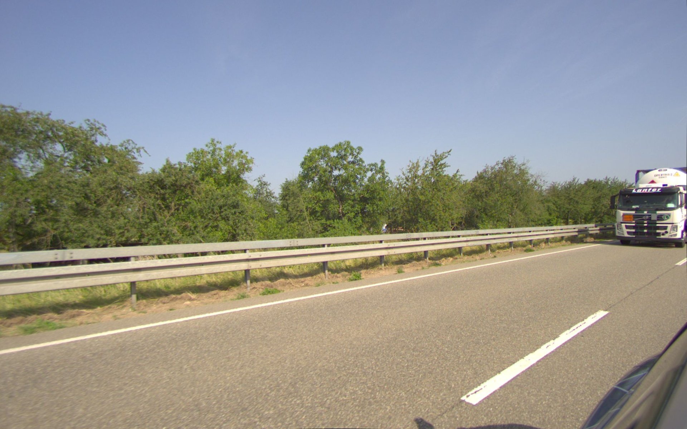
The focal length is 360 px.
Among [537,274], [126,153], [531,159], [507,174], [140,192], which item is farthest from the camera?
[531,159]

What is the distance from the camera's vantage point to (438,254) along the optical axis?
12.1 metres

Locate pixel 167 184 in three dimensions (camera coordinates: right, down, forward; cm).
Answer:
(-1095, -157, 2264)

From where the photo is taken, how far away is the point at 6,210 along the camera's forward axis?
70.8ft

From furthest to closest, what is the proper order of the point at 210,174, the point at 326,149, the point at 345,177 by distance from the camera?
the point at 326,149 → the point at 345,177 → the point at 210,174

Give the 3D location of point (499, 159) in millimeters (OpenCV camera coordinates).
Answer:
(23880, -7336, 52864)

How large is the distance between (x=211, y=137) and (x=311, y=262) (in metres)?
26.8

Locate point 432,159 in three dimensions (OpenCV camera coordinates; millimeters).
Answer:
(10104, -5220, 38200)

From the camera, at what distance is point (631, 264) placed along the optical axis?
1018 cm

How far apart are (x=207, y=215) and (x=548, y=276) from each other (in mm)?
19539

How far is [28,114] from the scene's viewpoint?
24.3 meters

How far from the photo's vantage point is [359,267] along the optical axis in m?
9.51

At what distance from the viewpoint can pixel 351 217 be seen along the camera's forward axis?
1549 inches

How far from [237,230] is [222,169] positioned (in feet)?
48.1

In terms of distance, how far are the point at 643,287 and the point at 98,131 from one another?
31.4 m

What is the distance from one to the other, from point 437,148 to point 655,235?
2361 cm

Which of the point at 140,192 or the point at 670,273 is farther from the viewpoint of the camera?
the point at 140,192

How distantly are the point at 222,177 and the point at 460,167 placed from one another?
3578 cm

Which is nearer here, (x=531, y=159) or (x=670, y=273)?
(x=670, y=273)

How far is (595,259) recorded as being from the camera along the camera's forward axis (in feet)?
37.4

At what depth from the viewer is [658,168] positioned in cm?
1950

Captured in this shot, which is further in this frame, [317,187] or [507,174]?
[507,174]

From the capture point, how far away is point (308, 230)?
3450 cm
